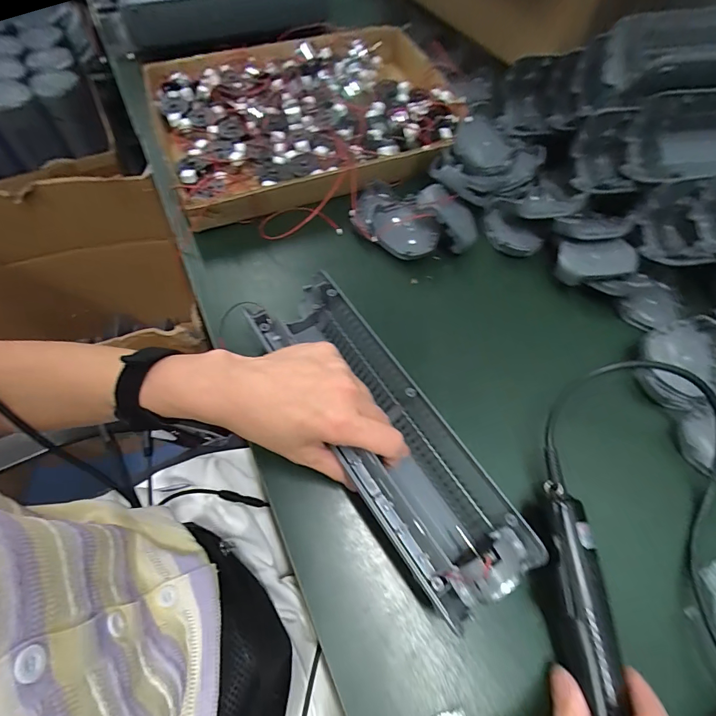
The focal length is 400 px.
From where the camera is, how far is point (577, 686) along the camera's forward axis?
265mm

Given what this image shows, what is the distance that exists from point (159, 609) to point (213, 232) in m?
0.37

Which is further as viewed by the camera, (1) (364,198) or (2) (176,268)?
(2) (176,268)

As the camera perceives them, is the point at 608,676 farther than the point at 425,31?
No

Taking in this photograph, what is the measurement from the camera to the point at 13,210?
0.79m

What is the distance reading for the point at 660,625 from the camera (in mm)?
325

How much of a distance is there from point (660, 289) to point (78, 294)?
1.11m

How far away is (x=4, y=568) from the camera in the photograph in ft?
0.65

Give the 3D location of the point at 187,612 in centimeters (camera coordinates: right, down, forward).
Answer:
(-13.8, 20.6, 32.0)

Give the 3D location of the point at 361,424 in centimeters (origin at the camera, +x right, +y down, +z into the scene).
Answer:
(0.2, 4.6, 27.4)

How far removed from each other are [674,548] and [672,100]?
42.9 centimetres

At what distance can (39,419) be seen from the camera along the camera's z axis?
0.31 meters

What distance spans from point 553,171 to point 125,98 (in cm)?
62.2

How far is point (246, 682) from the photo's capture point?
316 millimetres

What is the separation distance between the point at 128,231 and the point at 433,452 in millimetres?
857

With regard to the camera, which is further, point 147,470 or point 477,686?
point 147,470

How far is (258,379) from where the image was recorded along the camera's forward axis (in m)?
0.28

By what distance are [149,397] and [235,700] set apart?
0.24 meters

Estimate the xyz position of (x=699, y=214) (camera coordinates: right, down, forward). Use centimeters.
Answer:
(35.8, -15.1, 41.6)

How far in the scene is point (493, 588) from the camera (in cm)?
25.8

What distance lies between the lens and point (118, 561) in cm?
30.1

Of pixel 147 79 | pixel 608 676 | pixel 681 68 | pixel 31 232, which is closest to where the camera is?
pixel 608 676

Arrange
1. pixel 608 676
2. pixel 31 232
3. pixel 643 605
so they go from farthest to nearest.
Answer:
1. pixel 31 232
2. pixel 643 605
3. pixel 608 676
